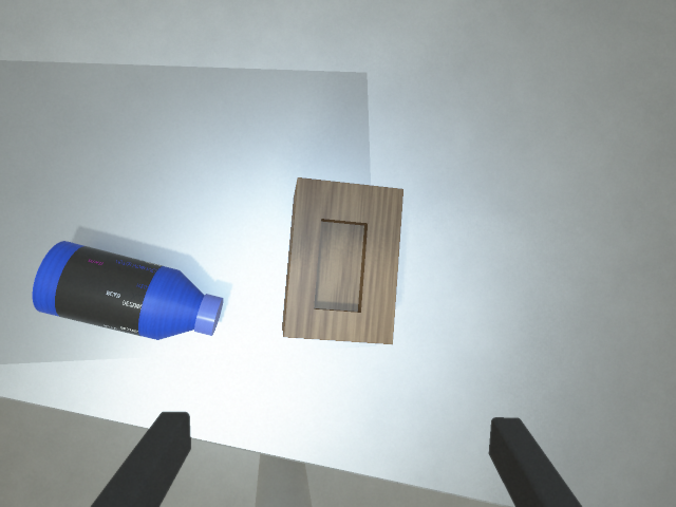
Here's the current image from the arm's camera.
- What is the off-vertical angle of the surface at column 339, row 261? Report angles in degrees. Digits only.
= 90
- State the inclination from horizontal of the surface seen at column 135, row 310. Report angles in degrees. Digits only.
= 14
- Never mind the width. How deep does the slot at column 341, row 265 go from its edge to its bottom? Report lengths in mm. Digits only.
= 13
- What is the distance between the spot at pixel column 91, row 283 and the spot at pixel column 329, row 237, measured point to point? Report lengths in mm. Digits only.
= 167
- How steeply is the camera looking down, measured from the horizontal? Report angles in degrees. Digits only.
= 81
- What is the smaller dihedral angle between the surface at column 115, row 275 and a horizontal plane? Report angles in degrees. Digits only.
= 30
